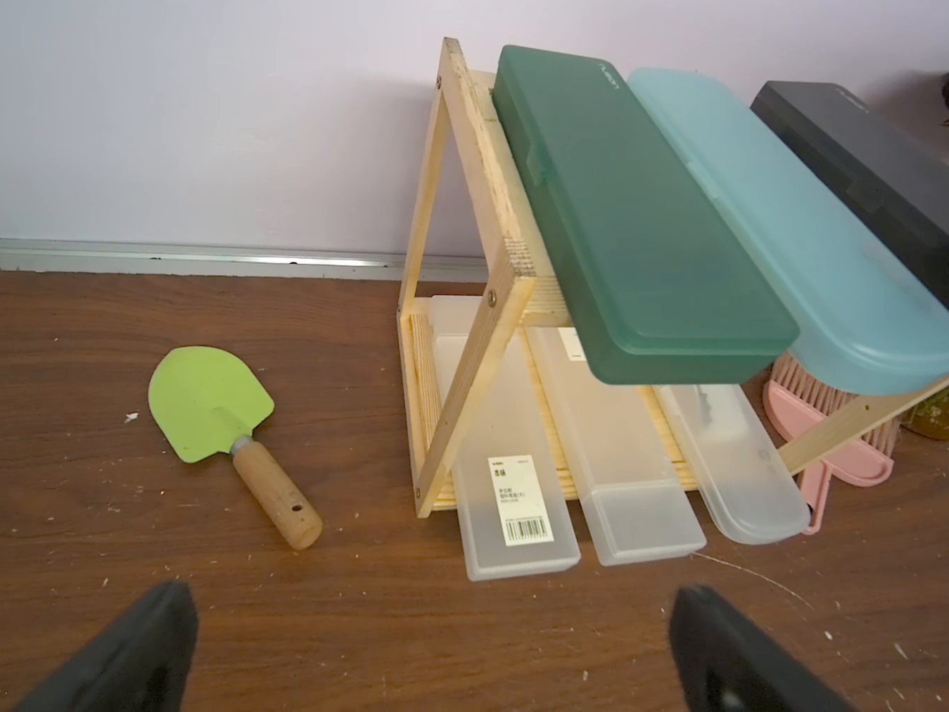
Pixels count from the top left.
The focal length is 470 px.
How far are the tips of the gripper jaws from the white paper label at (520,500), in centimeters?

23 centimeters, roughly.

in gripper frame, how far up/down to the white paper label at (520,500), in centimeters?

Move 15 centimeters down.

